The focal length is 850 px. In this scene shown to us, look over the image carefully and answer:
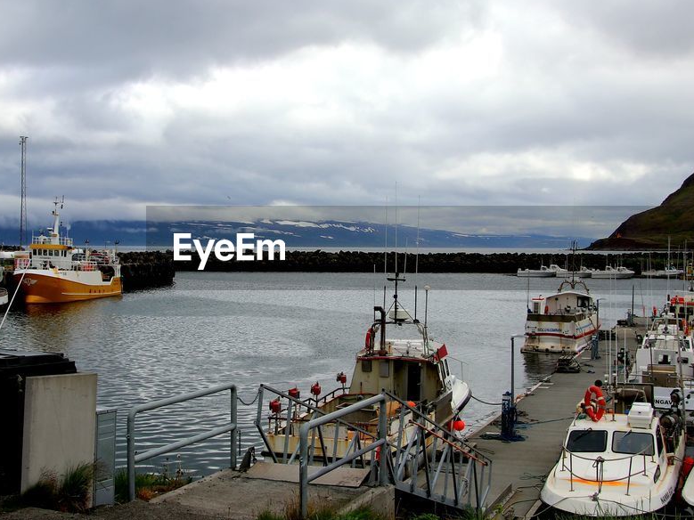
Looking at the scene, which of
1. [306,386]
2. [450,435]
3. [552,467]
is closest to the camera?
[450,435]

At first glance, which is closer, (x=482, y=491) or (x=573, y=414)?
(x=482, y=491)

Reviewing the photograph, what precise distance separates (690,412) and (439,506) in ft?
55.3

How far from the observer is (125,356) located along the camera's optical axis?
48445 millimetres

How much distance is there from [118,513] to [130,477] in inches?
22.0

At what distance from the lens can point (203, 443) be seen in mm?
25929

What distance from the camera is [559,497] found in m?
17.4

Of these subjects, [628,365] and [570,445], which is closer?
[570,445]

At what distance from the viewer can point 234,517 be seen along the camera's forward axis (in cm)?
893

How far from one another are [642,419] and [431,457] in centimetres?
734

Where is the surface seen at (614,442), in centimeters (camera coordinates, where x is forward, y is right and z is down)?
(1927, 596, 409)

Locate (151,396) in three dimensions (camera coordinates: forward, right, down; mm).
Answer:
(34822, -8046, 5644)

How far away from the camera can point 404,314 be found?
32.2 meters

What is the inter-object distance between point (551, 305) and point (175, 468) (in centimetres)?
3968

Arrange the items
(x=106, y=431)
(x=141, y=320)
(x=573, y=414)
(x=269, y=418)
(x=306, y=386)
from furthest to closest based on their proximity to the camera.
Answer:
(x=141, y=320) → (x=306, y=386) → (x=573, y=414) → (x=269, y=418) → (x=106, y=431)

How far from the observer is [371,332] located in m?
26.2

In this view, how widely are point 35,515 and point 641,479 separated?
531 inches

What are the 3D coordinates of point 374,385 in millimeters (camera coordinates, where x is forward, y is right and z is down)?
(25273, 808, 3715)

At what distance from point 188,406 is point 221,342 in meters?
25.4

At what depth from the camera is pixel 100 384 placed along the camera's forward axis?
37623mm

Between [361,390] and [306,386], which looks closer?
[361,390]

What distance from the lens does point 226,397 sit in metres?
35.2

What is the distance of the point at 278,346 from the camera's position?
5528 cm
